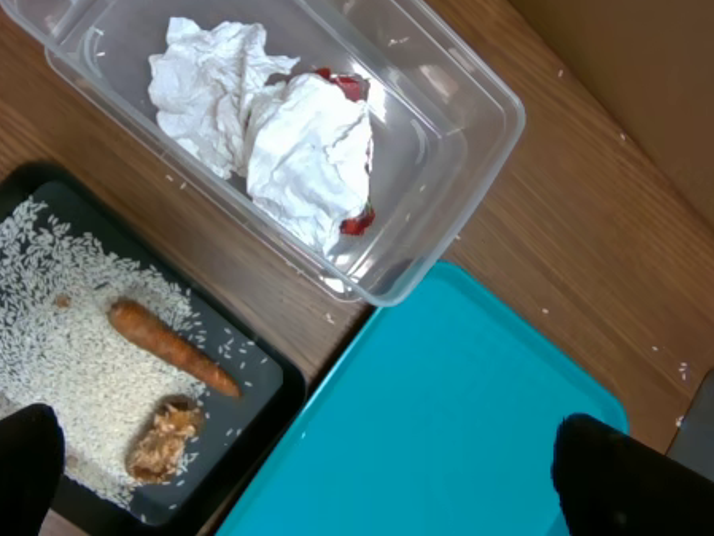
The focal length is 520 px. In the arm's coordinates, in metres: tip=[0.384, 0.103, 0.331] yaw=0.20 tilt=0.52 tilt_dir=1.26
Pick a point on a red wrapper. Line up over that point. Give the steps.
Red wrapper: at (344, 88)
Going straight down, the gripper lands at: (196, 289)
Offset right in the picture ~ 0.107 m
Offset up in the picture ~ 0.158 m
Picture right, in the arm's axes = (cos(yaw), sin(yaw)) = (cos(0.20), sin(0.20)) = (0.980, 0.199)
Picture up, in the arm's axes = (-sin(yaw), cos(yaw)) = (-0.199, 0.980)
Move = offset right * picture right + offset up * picture up = 0.107 * (0.980, 0.199) + 0.158 * (-0.199, 0.980) = (0.073, 0.176) m
Goal = tip + move = (0.384, 0.103) + (0.073, 0.176) = (0.457, 0.279) m
Length of the move = sqrt(0.073**2 + 0.176**2) = 0.191 m
Lined up already (within 0.02 m)? 0.191 >= 0.02, so no
